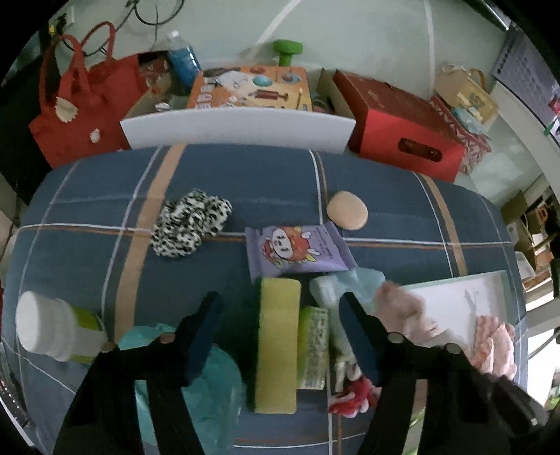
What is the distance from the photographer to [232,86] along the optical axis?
1.069 feet

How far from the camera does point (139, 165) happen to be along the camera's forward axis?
0.828ft

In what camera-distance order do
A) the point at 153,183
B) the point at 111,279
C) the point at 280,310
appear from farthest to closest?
the point at 153,183 > the point at 111,279 > the point at 280,310

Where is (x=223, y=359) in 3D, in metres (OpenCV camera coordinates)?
(-0.030, 0.064, 0.100)

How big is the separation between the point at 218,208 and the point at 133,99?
1.101 ft

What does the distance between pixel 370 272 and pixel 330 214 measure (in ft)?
0.264

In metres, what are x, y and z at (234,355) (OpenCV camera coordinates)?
(-0.039, 0.100, 0.167)

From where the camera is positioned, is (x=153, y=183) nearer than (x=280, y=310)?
No

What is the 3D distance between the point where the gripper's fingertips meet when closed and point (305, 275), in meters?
0.075

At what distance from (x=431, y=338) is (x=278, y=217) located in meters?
0.188

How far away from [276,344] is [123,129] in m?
0.402

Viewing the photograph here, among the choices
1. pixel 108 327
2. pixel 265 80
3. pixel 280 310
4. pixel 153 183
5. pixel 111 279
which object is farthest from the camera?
pixel 265 80

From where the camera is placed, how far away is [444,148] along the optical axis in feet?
1.203

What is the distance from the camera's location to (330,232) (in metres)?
0.224

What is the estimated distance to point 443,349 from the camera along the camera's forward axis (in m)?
0.065

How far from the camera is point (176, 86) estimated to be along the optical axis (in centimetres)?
41.3

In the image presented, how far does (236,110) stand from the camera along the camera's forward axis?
0.898 ft

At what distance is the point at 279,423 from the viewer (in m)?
0.141

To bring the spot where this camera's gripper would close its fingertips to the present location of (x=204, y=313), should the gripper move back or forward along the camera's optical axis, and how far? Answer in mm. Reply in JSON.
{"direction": "back", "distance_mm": 39}

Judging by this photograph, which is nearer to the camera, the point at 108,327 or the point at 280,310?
the point at 280,310

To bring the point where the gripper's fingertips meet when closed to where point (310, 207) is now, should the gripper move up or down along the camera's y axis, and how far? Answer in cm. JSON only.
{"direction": "up", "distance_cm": 7.3}

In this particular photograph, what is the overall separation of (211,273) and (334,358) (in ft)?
0.454

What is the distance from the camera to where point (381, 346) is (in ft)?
0.235

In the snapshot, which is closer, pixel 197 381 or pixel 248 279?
pixel 197 381

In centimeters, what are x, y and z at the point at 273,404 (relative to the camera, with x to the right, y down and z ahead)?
(-0.3, 9.5, 9.9)

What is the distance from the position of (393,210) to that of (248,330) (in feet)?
0.772

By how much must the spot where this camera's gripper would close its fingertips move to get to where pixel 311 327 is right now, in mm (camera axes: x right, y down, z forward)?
(23, 28, 14)
